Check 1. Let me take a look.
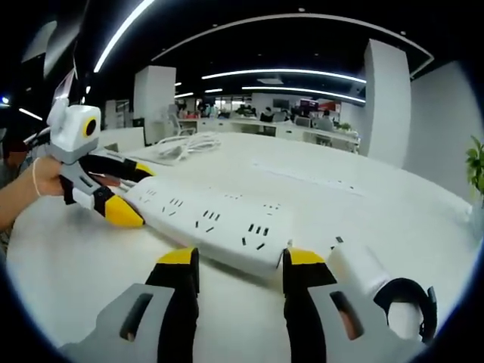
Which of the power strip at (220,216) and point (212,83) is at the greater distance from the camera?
Point (212,83)
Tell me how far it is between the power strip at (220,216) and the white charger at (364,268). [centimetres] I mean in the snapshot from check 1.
12.6 centimetres
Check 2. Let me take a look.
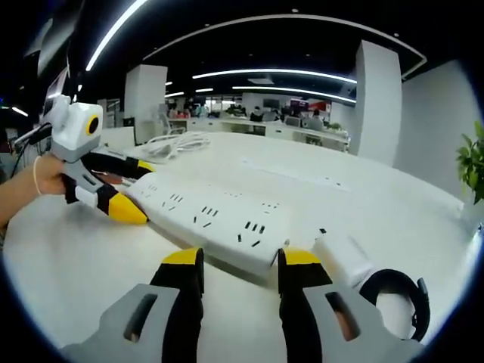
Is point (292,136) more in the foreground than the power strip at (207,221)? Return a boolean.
False
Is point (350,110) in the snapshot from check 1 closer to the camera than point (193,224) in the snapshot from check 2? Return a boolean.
False
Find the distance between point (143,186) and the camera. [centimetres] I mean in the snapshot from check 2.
18.0 centimetres
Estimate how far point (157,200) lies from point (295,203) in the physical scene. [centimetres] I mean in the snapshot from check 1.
18.1 centimetres
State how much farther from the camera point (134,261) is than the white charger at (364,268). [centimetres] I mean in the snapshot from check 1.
3.8 centimetres
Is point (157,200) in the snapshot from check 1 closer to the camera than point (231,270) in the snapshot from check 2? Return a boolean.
False
